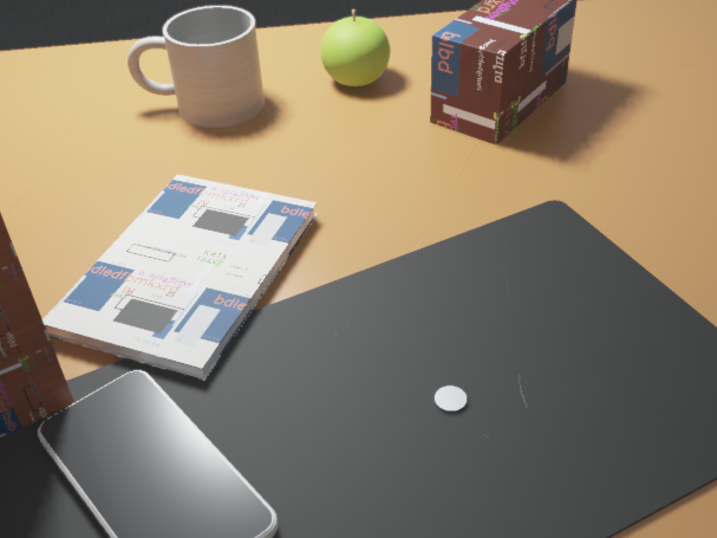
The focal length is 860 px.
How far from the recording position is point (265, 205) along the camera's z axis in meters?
0.63

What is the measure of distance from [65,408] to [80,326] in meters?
0.06

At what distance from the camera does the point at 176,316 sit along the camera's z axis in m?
0.54

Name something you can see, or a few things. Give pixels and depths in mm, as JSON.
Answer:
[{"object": "mug", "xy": [209, 70], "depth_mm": 702}, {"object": "box", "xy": [501, 60], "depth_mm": 651}, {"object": "coin", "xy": [450, 399], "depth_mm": 493}, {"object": "book", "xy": [183, 276], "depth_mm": 570}]

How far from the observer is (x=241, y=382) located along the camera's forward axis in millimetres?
512

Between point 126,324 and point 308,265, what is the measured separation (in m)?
0.13

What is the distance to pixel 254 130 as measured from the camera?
2.402 feet

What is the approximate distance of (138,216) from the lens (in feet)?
2.04

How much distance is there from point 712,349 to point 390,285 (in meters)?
0.20

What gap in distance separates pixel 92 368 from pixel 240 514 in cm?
15.5

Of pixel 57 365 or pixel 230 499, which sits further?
pixel 57 365

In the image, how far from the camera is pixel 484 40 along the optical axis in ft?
2.18

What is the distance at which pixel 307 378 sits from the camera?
1.679 feet

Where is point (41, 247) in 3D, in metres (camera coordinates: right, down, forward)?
(-0.231, -0.015, 0.621)

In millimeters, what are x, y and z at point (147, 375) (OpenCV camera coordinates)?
(-126, 63, 508)

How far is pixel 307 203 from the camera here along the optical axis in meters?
0.63

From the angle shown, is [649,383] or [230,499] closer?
[230,499]
